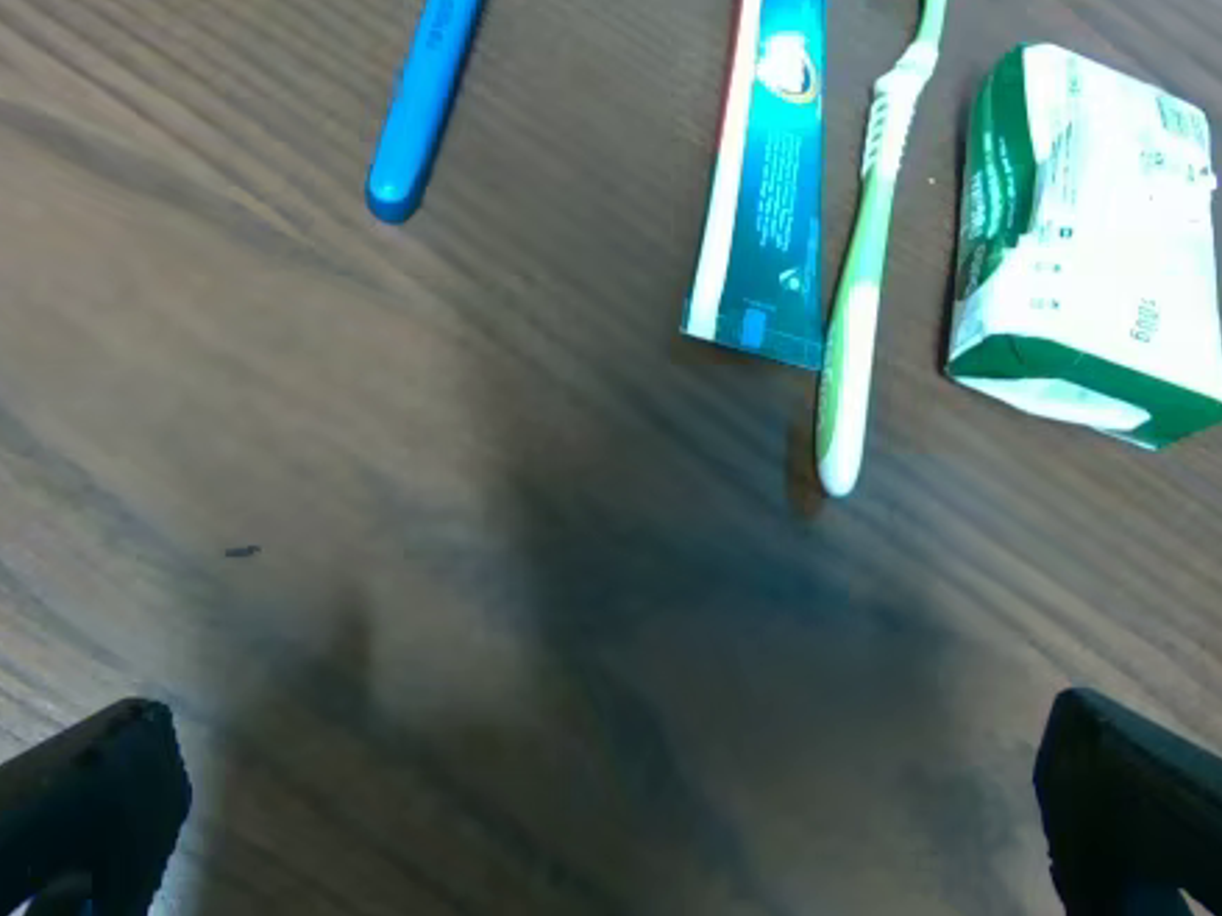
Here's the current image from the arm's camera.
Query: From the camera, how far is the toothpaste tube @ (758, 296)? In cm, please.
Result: I'd say 19.9 cm.
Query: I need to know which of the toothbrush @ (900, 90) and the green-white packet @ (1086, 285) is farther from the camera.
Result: The toothbrush is deeper.
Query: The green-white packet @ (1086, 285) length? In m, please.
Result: Best guess, 0.085 m.
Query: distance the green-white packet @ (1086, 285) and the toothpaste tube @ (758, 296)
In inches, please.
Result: Best guess: 2.7 in.
